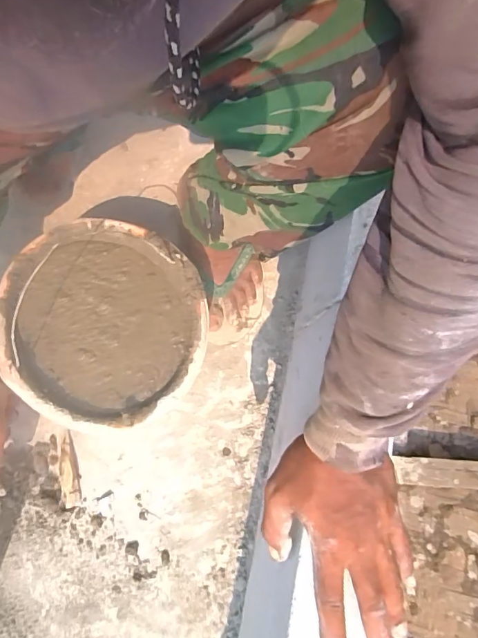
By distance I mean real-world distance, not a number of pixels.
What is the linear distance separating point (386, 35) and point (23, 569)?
69.8cm

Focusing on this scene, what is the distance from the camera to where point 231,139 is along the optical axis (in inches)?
16.12

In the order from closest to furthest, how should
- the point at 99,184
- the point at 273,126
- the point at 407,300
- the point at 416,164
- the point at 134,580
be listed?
the point at 416,164 → the point at 407,300 → the point at 273,126 → the point at 134,580 → the point at 99,184

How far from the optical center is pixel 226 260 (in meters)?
0.682

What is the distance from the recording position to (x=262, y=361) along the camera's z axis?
0.702 m

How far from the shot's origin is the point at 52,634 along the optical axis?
1.893 feet

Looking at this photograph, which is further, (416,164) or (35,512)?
(35,512)

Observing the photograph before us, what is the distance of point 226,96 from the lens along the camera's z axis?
1.141 ft

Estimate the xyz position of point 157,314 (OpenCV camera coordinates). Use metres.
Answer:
(-0.102, -0.008, 0.554)

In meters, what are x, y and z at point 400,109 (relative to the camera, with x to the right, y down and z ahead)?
(0.103, -0.135, 0.289)

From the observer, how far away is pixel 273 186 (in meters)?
0.473

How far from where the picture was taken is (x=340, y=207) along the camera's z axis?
1.576ft

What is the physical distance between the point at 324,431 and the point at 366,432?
3.9 cm

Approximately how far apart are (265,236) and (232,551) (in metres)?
0.426

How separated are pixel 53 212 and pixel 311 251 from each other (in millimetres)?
431

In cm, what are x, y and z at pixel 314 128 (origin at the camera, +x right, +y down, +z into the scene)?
(5.4, -14.0, 32.3)

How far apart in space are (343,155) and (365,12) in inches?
4.24

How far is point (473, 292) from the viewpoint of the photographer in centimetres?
28.2

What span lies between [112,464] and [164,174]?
0.481 m

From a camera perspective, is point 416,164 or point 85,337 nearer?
point 416,164

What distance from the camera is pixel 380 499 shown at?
414 millimetres

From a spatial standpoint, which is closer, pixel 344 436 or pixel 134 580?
pixel 344 436

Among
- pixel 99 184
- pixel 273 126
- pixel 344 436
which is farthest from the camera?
pixel 99 184
